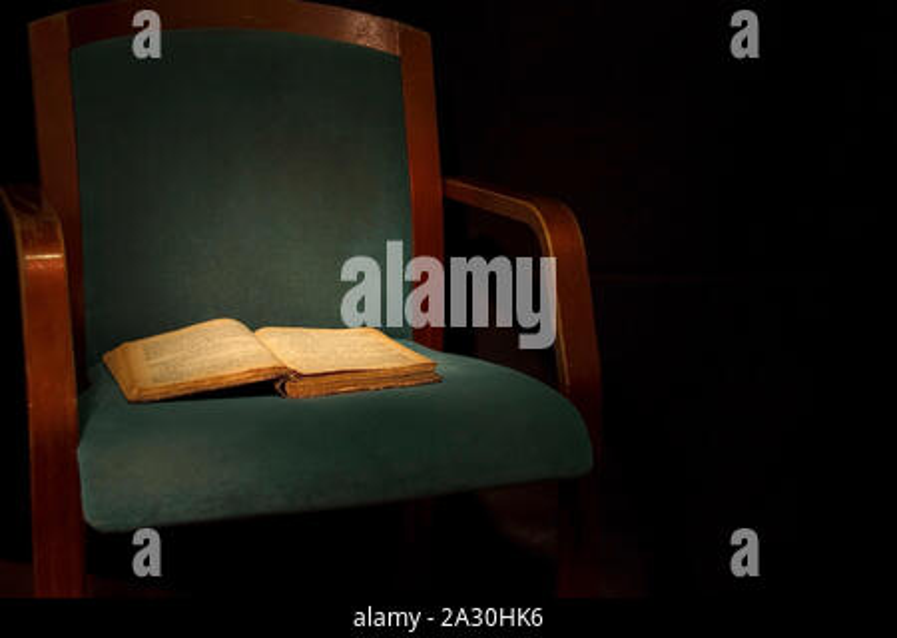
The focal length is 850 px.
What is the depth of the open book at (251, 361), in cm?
98.7
